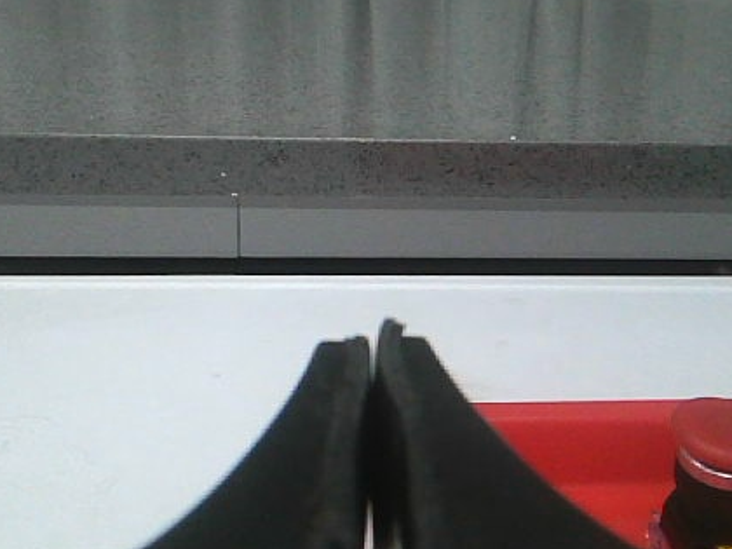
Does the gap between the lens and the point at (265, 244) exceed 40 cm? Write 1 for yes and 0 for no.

1

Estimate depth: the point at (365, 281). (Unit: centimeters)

Looking through the camera, the point at (365, 281) is about 57.6 cm away.

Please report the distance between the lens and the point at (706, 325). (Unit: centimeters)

The depth of the point at (706, 325) is 53.6 cm.

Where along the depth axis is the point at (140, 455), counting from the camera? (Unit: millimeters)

The camera is separated from the point at (140, 455) by 413 mm.

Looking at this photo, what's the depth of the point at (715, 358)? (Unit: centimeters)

The distance from the camera to the point at (715, 358) is 50.2 cm.

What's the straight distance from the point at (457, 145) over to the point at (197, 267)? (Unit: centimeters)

A straight line from the point at (457, 145) to the point at (197, 267) would be 19.5 cm long.

